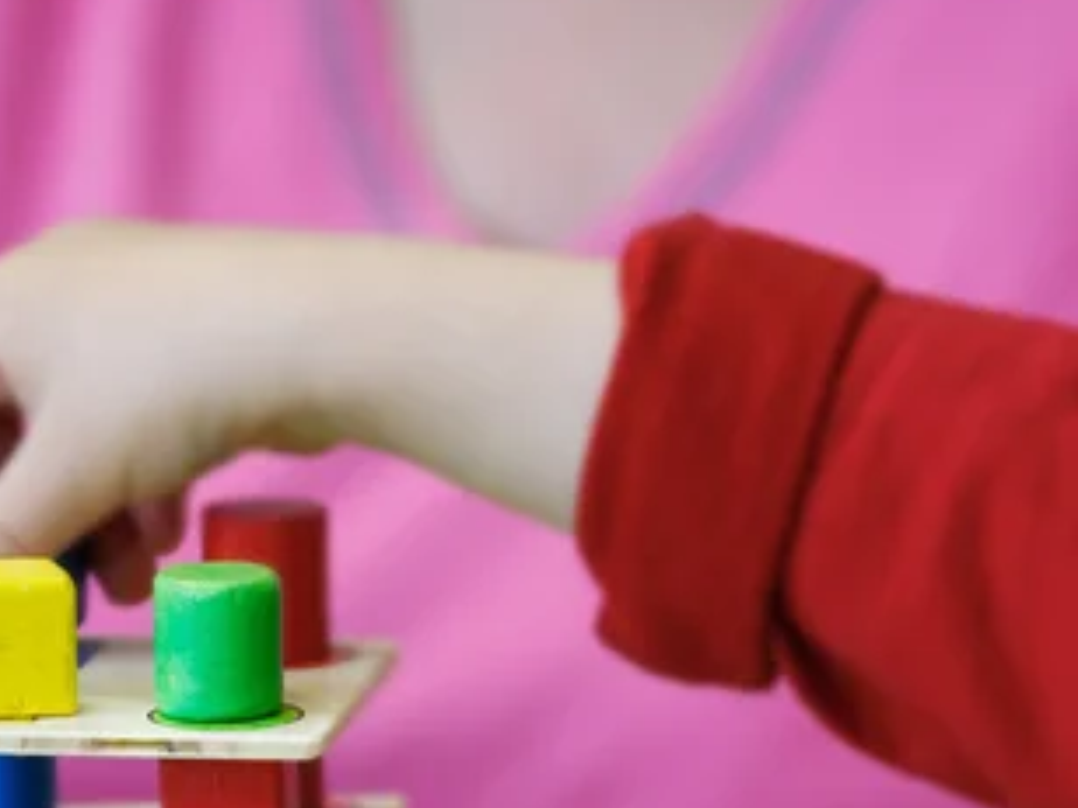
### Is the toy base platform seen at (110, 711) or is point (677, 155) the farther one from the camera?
point (677, 155)

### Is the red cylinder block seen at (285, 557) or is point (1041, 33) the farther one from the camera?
point (1041, 33)

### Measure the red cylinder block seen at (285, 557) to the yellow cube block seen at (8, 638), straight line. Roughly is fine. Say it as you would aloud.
nine centimetres

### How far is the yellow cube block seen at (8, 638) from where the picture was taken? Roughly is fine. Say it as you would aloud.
ninety-two centimetres

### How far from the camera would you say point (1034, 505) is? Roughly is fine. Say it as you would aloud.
ninety-six centimetres

